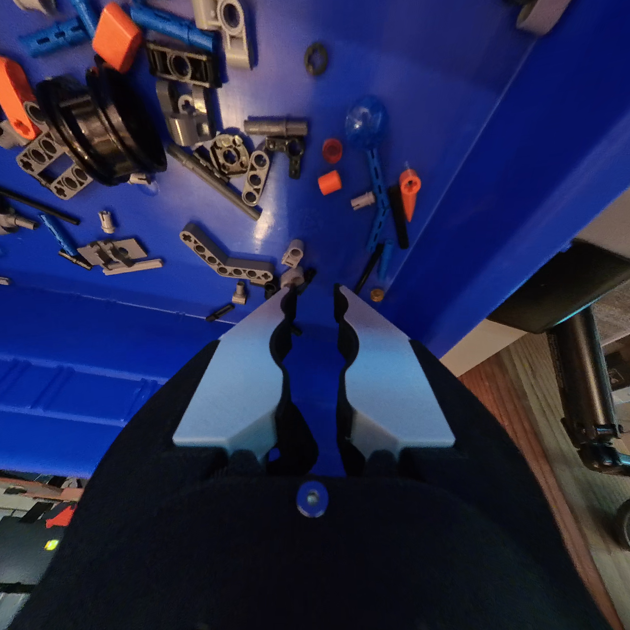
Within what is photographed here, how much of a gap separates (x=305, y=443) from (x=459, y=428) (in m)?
0.046

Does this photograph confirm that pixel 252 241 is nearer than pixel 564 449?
Yes

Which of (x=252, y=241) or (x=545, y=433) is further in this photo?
(x=545, y=433)

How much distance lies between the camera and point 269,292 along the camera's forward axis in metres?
0.159

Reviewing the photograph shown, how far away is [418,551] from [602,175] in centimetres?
9.1

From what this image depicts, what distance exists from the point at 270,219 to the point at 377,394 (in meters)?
0.098

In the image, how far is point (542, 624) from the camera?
0.120ft

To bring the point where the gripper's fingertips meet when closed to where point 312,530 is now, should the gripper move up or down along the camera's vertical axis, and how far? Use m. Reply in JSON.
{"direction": "down", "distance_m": 0.052}

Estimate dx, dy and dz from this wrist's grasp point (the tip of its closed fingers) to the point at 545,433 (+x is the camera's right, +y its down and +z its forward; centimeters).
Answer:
(25.9, 14.9, 14.5)

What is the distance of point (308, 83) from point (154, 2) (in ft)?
0.163

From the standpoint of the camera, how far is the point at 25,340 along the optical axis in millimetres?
157

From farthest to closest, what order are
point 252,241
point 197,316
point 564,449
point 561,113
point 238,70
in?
point 564,449, point 197,316, point 252,241, point 238,70, point 561,113

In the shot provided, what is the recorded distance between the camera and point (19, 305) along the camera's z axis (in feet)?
0.552

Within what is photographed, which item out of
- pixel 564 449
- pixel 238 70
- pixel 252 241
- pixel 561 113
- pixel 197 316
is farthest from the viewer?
pixel 564 449

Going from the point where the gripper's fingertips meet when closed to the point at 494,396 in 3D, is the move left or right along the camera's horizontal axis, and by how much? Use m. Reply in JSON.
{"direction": "right", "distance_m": 0.226}

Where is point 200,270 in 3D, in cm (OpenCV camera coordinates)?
(-6.8, -2.7, 15.8)

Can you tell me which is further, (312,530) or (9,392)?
(9,392)

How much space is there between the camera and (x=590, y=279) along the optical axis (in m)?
0.140

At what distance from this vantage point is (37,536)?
3990 millimetres

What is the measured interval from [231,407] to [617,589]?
373 millimetres

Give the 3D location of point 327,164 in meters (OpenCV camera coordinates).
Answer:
(0.005, -0.063, 0.110)

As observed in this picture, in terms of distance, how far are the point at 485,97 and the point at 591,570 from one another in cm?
36.8

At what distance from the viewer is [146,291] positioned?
0.573 ft

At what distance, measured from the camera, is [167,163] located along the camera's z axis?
104 millimetres

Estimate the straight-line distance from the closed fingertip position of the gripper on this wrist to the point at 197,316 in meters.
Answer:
0.095

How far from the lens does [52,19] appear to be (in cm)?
8.3

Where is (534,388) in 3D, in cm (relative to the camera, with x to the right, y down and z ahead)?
(28.0, 9.4, 33.7)
